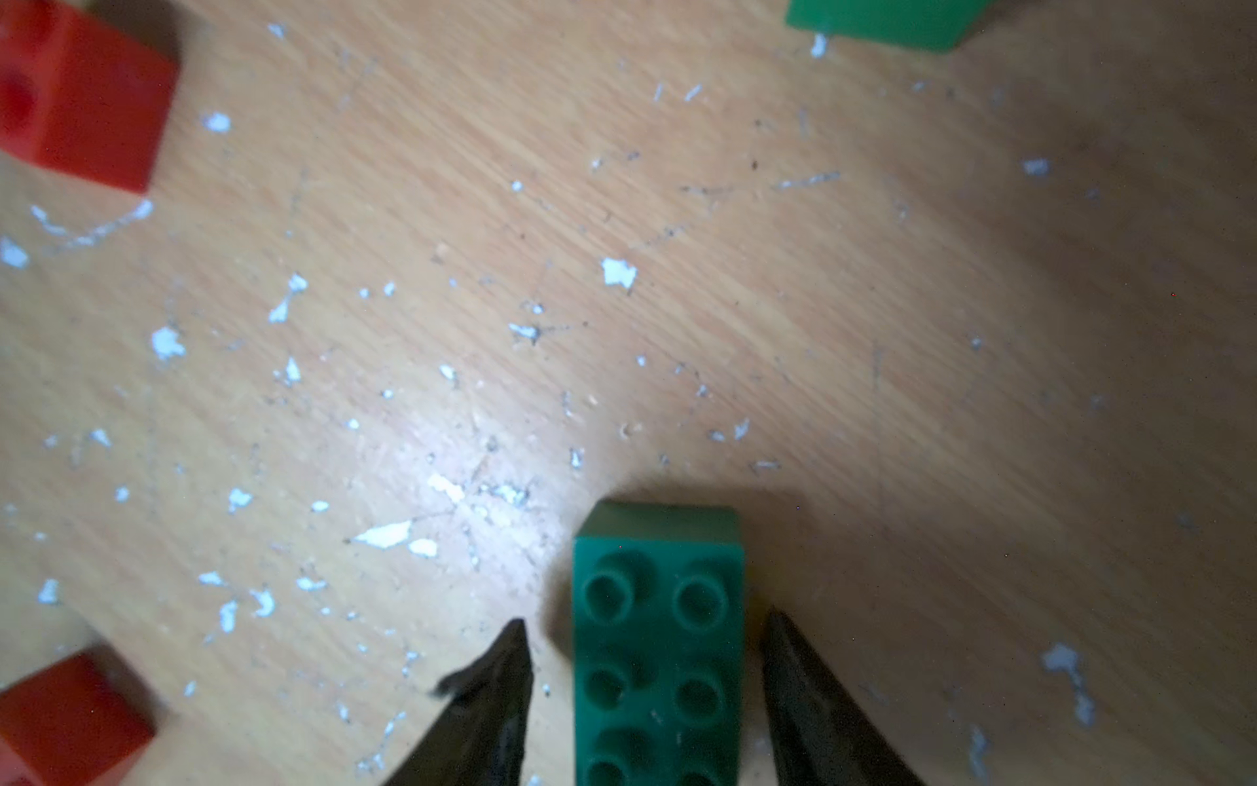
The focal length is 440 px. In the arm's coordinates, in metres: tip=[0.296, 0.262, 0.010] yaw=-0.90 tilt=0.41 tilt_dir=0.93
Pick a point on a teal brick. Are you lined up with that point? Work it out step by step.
Teal brick: pixel (658, 648)
Spot straight below the gripper: (638, 640)
Error right in the image ≈ 0.006 m
Error up in the image ≈ 0.007 m
Image right, in the arm's axes = (cos(yaw), sin(yaw)) = (cos(-0.90), sin(-0.90)) = (0.622, -0.783)
Image up, in the arm's axes = (-sin(yaw), cos(yaw)) = (0.783, 0.622)
Move = error right · image right + error up · image up = 0.006 · (0.622, -0.783) + 0.007 · (0.783, 0.622) = (0.009, 0.000) m
New position = tip + move = (0.296, 0.262) + (0.009, 0.000) = (0.305, 0.262) m
Distance to move = √(0.009² + 0.000²) = 0.009 m
Lined up (within 0.02 m)? 0.009 < 0.02, so yes
